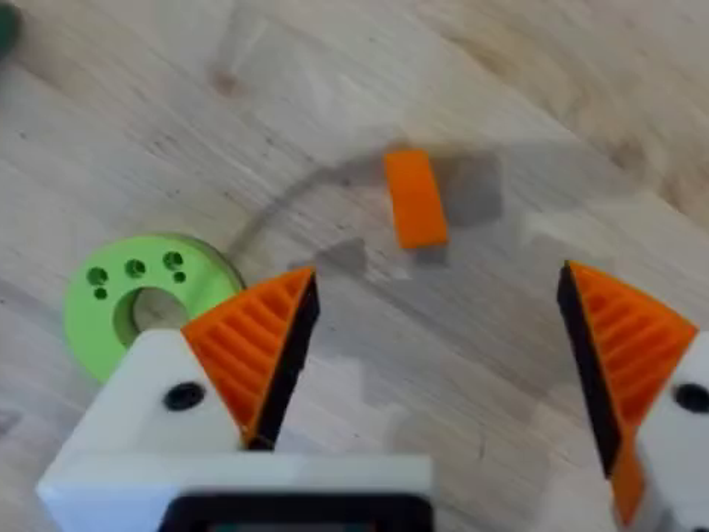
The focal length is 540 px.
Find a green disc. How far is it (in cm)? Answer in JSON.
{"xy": [172, 263], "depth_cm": 28.0}
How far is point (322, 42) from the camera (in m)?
0.287
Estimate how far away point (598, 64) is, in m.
0.300
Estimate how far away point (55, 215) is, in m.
0.288
